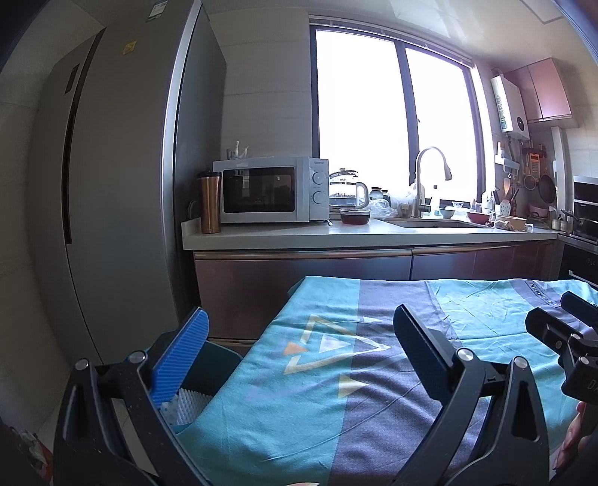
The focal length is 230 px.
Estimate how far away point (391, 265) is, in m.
0.721
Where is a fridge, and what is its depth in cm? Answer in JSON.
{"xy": [127, 125], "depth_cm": 48.0}
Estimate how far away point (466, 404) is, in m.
0.039
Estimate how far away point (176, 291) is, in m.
0.621
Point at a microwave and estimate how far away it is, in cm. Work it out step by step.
Pixel: (264, 189)
Edge pixels: (270, 156), (271, 222)
Size in the image = √((271 - 270)² + (222 - 156)²) = 66 px
Actual size ≈ 24.5 cm
Distance = focal length × actual size / size in the image = 230 × 24.5 / 66 = 85.4 cm
